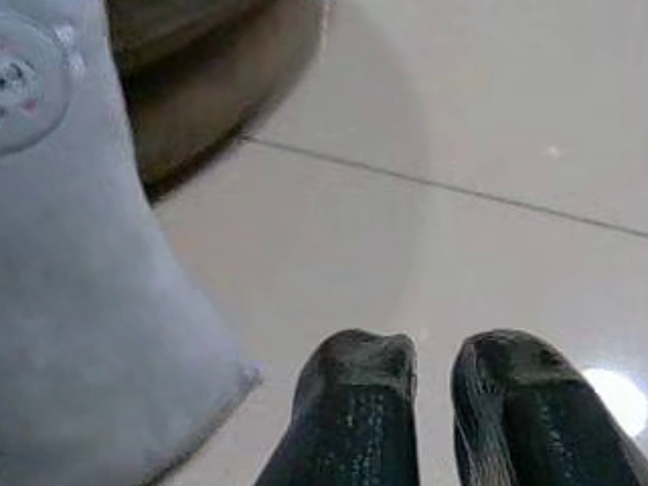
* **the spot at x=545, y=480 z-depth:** 6.5 centimetres.
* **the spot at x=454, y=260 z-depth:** 81.4 centimetres.
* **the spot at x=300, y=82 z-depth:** 94.6 centimetres.
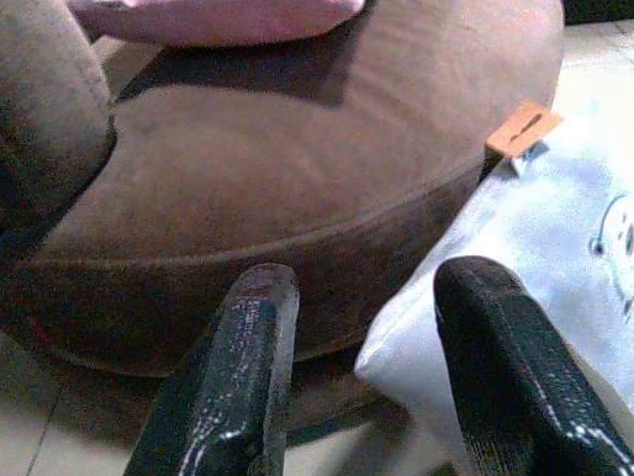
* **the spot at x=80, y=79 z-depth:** 35.3 centimetres.
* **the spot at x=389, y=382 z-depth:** 30.0 centimetres.
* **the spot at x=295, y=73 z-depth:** 41.5 centimetres.
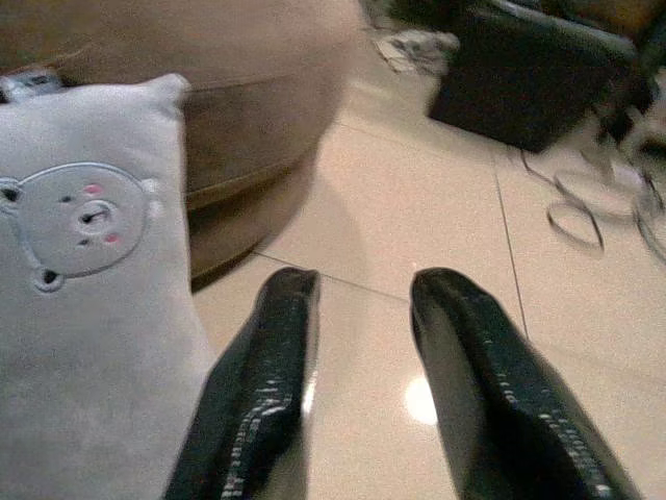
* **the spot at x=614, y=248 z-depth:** 100.7 centimetres.
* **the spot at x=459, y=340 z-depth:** 7.0 centimetres.
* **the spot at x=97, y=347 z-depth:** 29.8 centimetres.
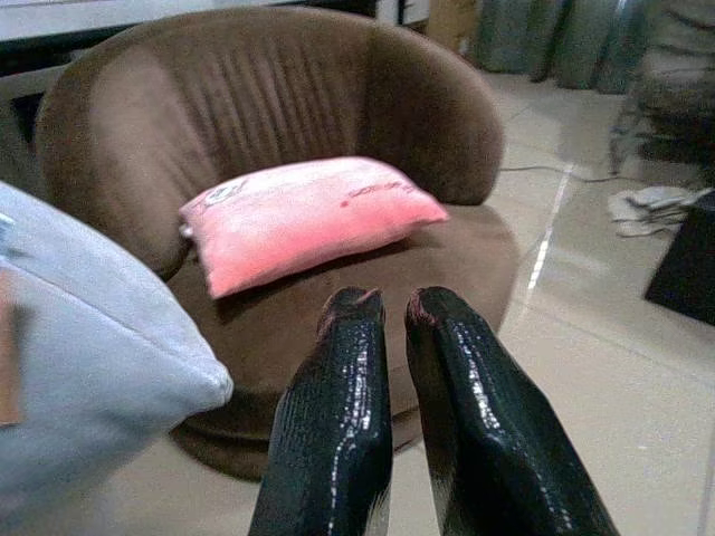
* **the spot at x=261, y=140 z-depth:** 95.0 centimetres.
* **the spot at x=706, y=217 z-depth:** 107.5 centimetres.
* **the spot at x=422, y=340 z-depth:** 8.3 centimetres.
